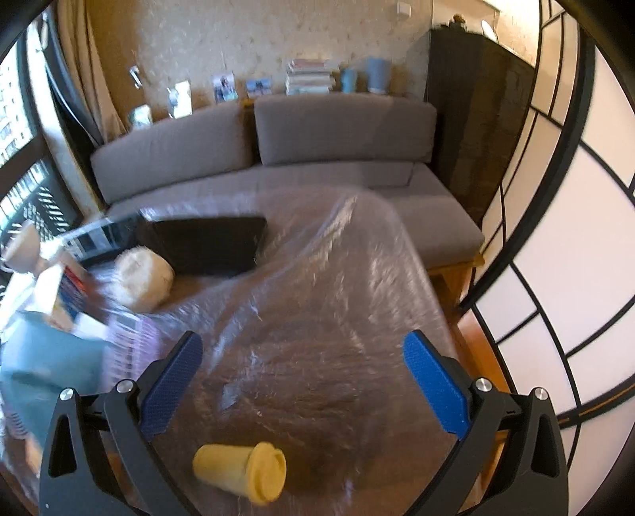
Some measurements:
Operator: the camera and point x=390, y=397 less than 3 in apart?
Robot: No
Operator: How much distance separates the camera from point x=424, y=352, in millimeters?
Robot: 91 mm
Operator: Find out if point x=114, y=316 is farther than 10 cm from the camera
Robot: Yes
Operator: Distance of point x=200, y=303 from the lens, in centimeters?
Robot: 17.4 cm
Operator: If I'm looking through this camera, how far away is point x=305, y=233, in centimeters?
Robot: 21.9 cm
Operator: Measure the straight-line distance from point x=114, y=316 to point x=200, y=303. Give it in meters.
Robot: 0.091 m
